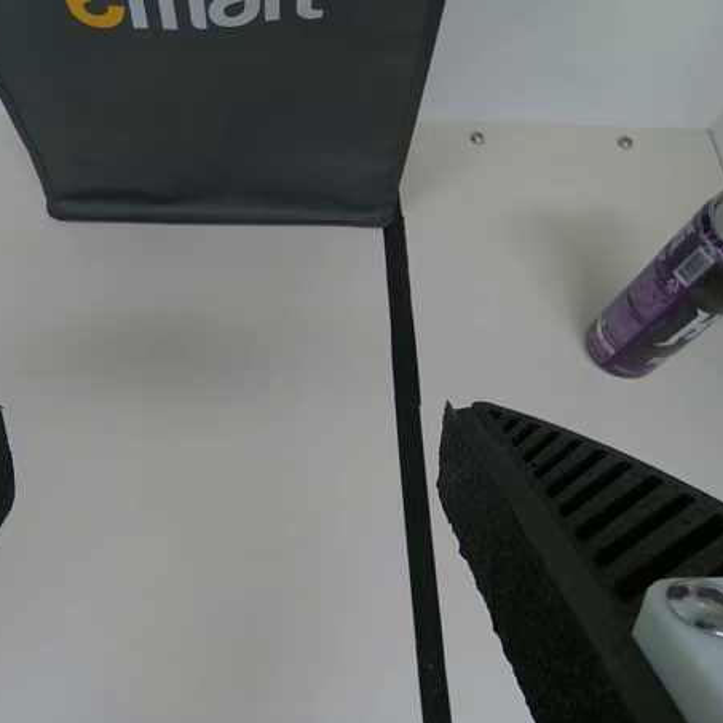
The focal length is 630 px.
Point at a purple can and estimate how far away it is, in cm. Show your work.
Location: (693, 288)
Edges: (663, 247), (718, 318)
Size in pixels = sqrt((718 - 663)^2 + (318 - 247)^2) = 90 px
Real size ≈ 5.6 cm
Depth = focal length * real size / size in pixels = 630 * 5.6 / 90 = 39.2 cm
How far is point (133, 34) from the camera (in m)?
0.376
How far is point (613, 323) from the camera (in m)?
0.456
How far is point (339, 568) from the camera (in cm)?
41.9
